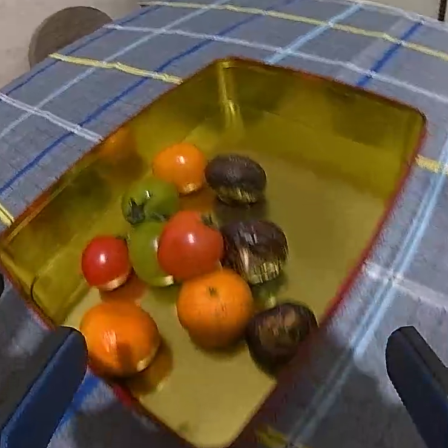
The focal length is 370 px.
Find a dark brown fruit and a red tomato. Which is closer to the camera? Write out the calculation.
Dark brown fruit: at (237, 177), depth ≈ 22.6 cm
Red tomato: at (189, 247), depth ≈ 17.0 cm
Compare the depths: 17.0 < 22.6
Answer: red tomato
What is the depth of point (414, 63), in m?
0.355
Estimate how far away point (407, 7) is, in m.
0.751
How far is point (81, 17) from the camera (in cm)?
139.1
